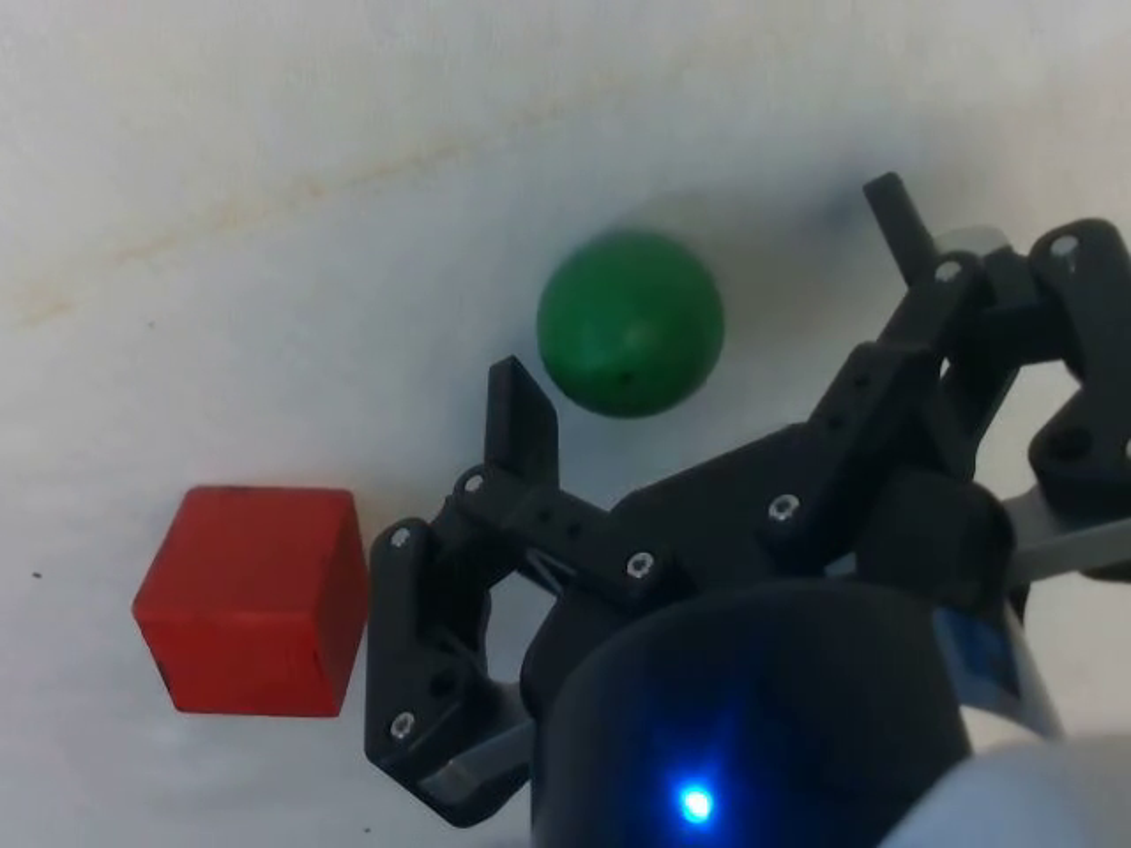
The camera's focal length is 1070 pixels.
[request] If the red cube at (255, 601) and the green ball at (630, 322) traded places in a tray, with the red cube at (255, 601) moving to where the green ball at (630, 322) is, which way in the image would the red cube at (255, 601) move, right or left? Format: JSON
[reply] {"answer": "right"}
[request] With the origin at the green ball at (630, 322) and x increasing to the left in the image, is the red cube at (255, 601)'s x coordinate negative or positive? Format: JSON
[reply] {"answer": "positive"}
